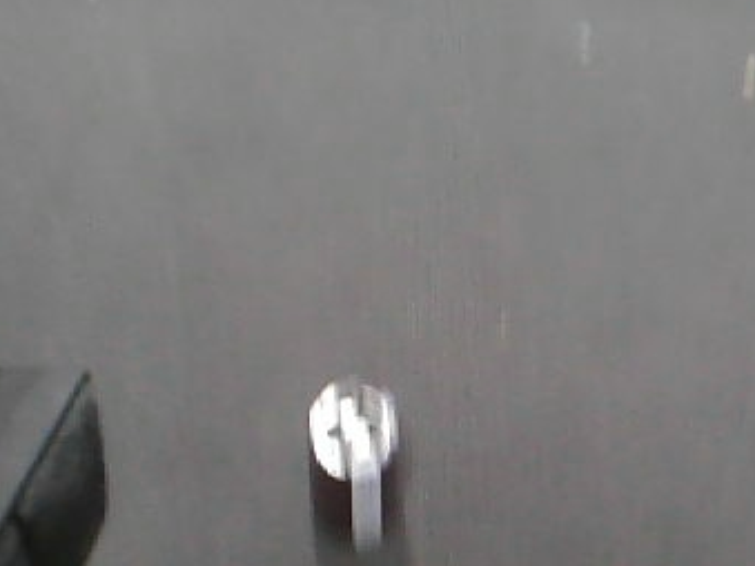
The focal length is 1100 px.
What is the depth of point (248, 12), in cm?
65.2
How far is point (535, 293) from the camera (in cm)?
46.9
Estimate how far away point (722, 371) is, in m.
0.438
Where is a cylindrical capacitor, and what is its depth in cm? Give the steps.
Pixel: (355, 413)
Edges: (354, 379), (354, 547)
Span in the image = 547 − 379 = 168 px
Physical span ≈ 5.5 cm
Depth = focal length × physical span ÷ span in the image = 1100 × 5.5 ÷ 168 = 36.0 cm
